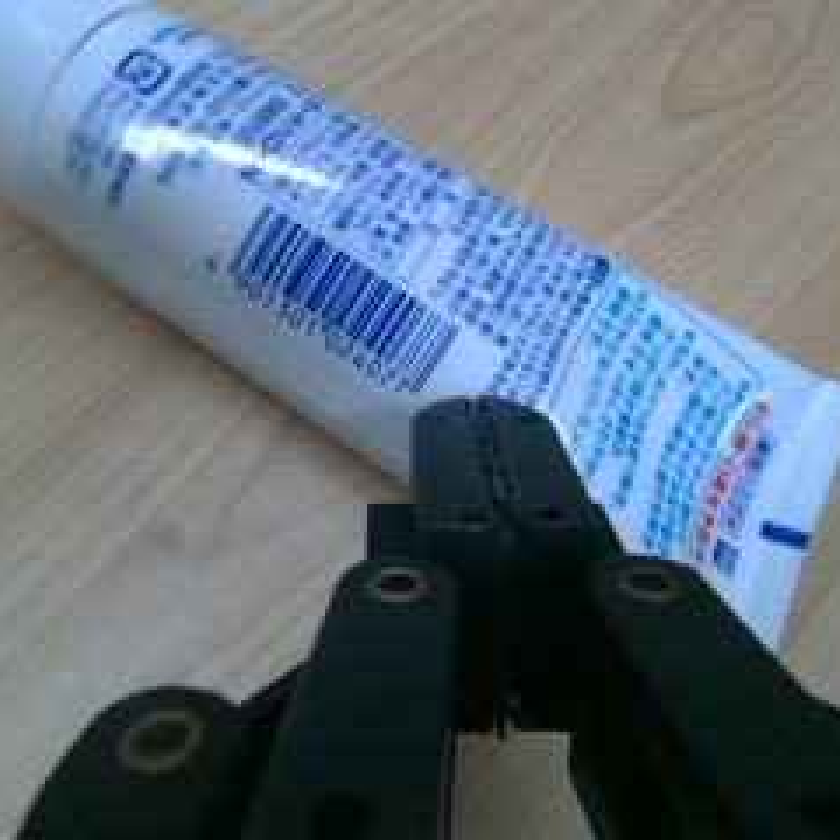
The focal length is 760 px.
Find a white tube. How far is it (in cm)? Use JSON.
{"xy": [376, 288], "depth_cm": 11.1}
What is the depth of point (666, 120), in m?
0.161
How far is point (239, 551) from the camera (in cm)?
11.9
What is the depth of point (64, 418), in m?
0.125
